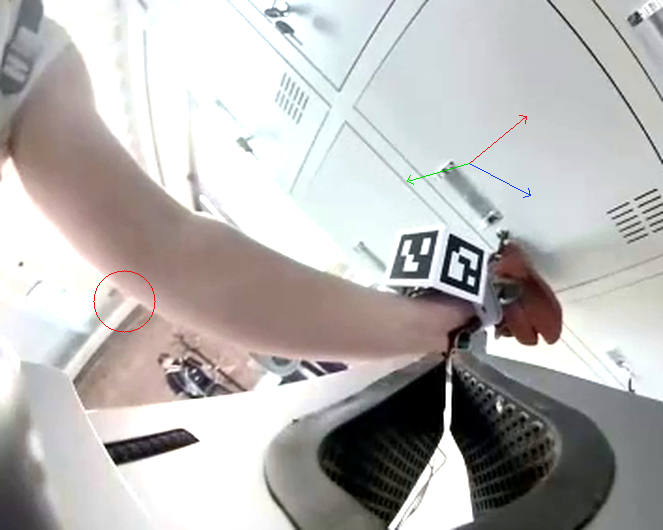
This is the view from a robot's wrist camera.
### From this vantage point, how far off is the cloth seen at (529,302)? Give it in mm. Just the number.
313

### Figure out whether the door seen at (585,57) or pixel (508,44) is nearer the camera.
door seen at (585,57)

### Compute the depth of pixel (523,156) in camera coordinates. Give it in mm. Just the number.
242

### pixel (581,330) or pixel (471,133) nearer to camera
pixel (471,133)

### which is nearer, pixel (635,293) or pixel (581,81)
pixel (581,81)

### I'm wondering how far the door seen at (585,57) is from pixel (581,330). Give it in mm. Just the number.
436

